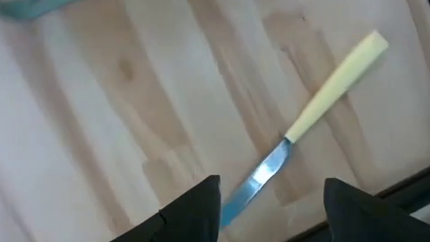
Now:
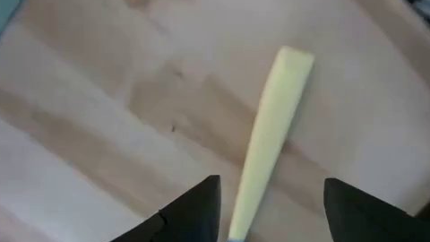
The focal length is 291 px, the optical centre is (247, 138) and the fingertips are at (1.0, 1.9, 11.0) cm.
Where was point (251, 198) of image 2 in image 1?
[310, 117]
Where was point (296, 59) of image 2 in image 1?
[379, 41]
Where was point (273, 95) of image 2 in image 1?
[354, 59]
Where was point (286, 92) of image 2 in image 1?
[363, 59]
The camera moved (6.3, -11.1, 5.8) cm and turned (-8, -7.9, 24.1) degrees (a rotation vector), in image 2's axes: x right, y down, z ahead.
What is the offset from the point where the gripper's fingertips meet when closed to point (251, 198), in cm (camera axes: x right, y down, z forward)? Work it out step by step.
Match in image 1: (310, 117)
Lens distortion: small
Corrected for the turn = (310, 117) rotated by (8, 7.9, -24.1) degrees = (331, 41)
Parallax in y = 41 − 198 = -157 px
Pixels from centre = 41 − 138 = -97 px
Depth = (focal length × move down − pixels from centre × move ahead) / parallax = (291 × (-11.1) − (-97) × 5.8) / (-157) = (-3230.1 − (-562.6)) / (-157) = -2667.5 / (-157) = 17.0 cm
Right of the camera = (x − centre x) × depth / focal length = (251 − 247) × 17.0 / 291 = 0.2 cm
Down from the camera = (y − centre y) × depth / focal length = (198 − 138) × 17.0 / 291 = 3.5 cm
Offset = (right, down, depth) − fingertips = (0.2, 3.5, 17.0) − (1.0, 1.9, 11.0) = (-0.8, 1.6, 6.0) cm
Would the fingertips close on that exact spot? no
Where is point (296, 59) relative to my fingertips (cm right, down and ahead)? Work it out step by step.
Match in image 1: (379, 41)
Lens distortion: small
Corrected for the turn = (379, 41) rotated by (8, 7.9, -24.1) degrees = (372, -77)
Parallax in y = -77 − 59 = -136 px
Pixels from centre = -77 − 138 = -215 px
Depth = (focal length × move down − pixels from centre × move ahead) / parallax = (291 × (-11.1) − (-215) × 5.8) / (-136) = (-3230.1 − (-1247)) / (-136) = -1983.1 / (-136) = 14.6 cm
Right of the camera = (x − centre x) × depth / focal length = (296 − 247) × 14.6 / 291 = 2.5 cm
Down from the camera = (y − centre y) × depth / focal length = (59 − 138) × 14.6 / 291 = -4.0 cm
Offset = (right, down, depth) − fingertips = (2.5, -4.0, 14.6) − (1.0, 1.9, 11.0) = (1.5, -5.9, 3.6) cm
Would the fingertips close on that exact spot? no
